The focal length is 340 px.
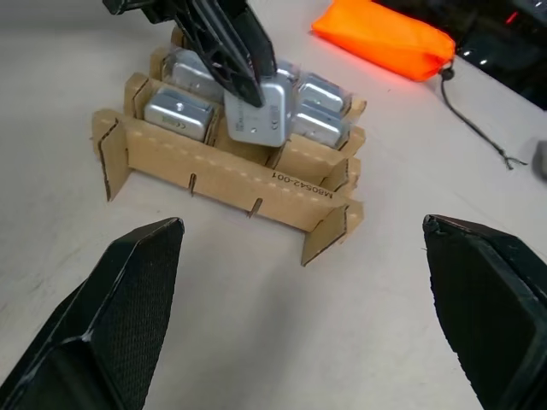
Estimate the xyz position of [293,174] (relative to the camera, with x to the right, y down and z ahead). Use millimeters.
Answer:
(18, -22, 260)

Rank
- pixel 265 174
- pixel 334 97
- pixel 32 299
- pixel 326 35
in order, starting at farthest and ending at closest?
pixel 326 35, pixel 334 97, pixel 265 174, pixel 32 299

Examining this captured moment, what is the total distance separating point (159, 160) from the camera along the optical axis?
217mm

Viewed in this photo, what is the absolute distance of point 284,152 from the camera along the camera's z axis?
0.822 feet

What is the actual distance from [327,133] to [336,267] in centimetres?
10.0

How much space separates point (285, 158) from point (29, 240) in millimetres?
169

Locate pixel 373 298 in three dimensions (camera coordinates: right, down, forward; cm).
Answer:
(7.3, 6.7, 23.8)

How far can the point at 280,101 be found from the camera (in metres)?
0.206

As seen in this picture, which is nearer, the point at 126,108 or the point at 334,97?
the point at 126,108

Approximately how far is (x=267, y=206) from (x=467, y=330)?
0.165 metres

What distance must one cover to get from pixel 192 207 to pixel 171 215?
0.016m

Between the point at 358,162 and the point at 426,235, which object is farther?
the point at 358,162

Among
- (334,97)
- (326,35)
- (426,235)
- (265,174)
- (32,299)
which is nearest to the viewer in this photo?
(426,235)

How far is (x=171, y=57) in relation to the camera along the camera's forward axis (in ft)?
0.797

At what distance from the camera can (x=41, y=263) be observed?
0.603 feet

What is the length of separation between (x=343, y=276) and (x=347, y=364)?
59 mm

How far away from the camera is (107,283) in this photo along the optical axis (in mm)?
63

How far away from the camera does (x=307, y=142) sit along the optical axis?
10.13 inches

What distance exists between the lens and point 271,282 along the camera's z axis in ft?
0.727

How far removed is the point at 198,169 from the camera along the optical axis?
21.8 cm

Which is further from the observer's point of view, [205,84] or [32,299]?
[205,84]

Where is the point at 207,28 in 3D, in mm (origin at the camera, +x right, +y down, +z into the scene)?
(-31, -87, 168)

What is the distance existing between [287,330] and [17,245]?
16.0 centimetres
